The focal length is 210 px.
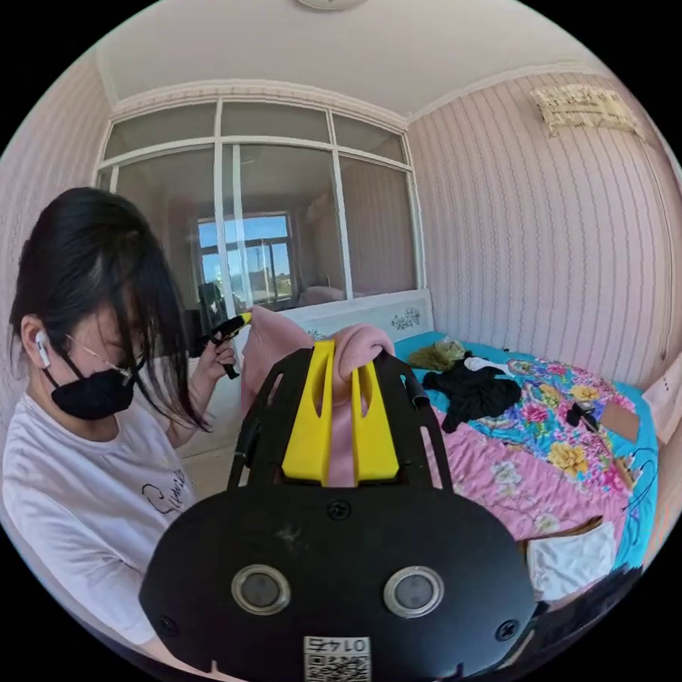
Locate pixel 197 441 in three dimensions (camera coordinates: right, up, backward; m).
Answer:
(-1.199, -0.837, -1.455)

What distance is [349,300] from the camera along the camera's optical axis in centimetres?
173.7

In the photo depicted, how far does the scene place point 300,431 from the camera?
2.78 inches

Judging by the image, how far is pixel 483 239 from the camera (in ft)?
5.09

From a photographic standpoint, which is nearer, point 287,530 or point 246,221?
point 287,530

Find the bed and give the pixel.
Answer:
(551, 426)

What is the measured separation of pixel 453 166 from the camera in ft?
4.83

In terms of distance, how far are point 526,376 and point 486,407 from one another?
1.857 ft

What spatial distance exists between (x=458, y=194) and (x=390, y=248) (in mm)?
875

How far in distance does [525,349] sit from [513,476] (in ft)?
4.53

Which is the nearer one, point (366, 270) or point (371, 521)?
point (371, 521)

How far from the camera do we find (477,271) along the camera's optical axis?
1687 mm

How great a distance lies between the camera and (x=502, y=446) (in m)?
0.76

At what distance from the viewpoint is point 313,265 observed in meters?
1.71

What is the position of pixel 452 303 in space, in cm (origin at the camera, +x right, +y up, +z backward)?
(113.2, 38.3, -199.5)

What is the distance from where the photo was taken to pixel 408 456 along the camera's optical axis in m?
0.06

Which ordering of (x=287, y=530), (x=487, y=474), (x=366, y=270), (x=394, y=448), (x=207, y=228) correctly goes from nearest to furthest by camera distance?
1. (x=287, y=530)
2. (x=394, y=448)
3. (x=487, y=474)
4. (x=207, y=228)
5. (x=366, y=270)

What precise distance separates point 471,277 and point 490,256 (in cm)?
26.6
